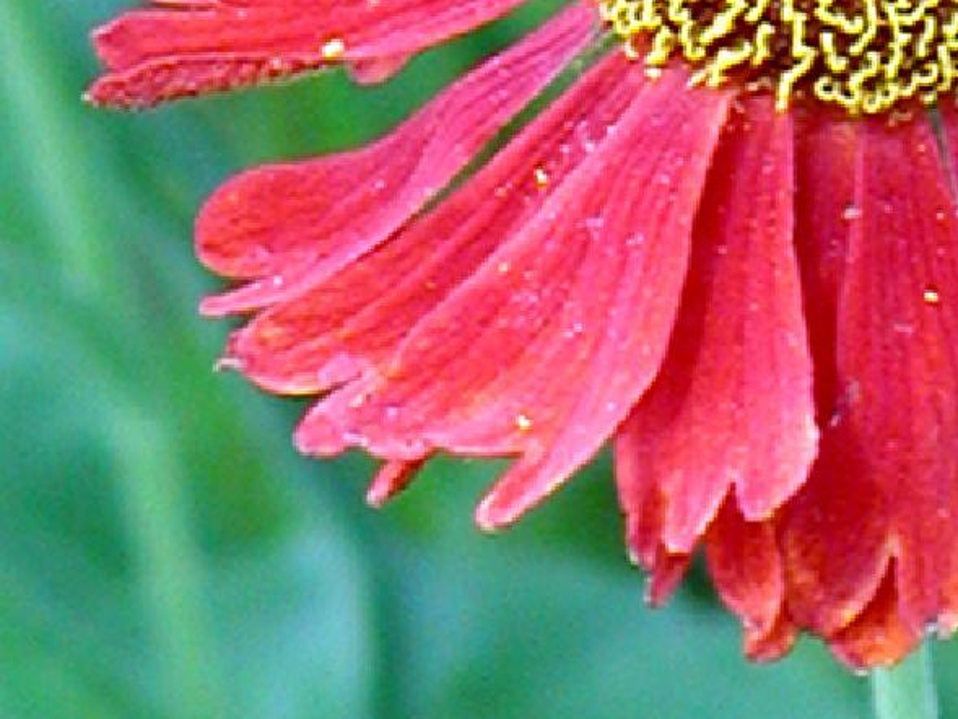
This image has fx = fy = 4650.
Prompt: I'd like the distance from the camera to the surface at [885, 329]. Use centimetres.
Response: Looks like 15.5 centimetres.

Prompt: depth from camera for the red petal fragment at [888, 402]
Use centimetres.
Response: Approximately 15.3 centimetres.

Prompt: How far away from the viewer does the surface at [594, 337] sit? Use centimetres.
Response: Around 15.3 centimetres.

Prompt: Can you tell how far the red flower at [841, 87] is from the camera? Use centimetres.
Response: Looks like 16.0 centimetres.

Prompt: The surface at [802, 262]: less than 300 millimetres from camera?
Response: yes

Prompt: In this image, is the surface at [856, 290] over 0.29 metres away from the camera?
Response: no

